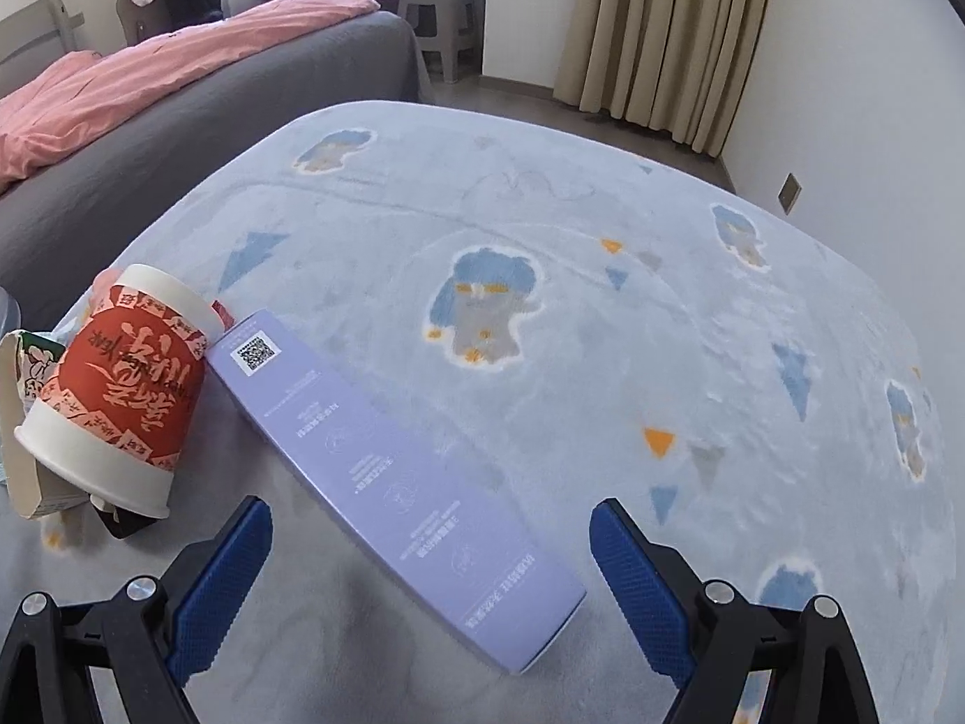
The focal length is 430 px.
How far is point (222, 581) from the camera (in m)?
0.080
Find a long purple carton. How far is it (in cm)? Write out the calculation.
Location: (393, 480)
Endpoints: (349, 529), (430, 445)
Apparent span = sqrt((430 - 349)**2 + (529 - 445)**2) = 117 px
True span ~ 3.4 cm
Distance from the camera = focal length * true span / apparent span = 430 * 3.4 / 117 = 12.5 cm
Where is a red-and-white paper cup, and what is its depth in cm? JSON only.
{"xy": [118, 400], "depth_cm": 11.3}
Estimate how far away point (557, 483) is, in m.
0.162
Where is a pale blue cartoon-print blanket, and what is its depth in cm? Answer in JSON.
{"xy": [571, 211], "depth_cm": 26.3}
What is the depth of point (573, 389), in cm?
18.6
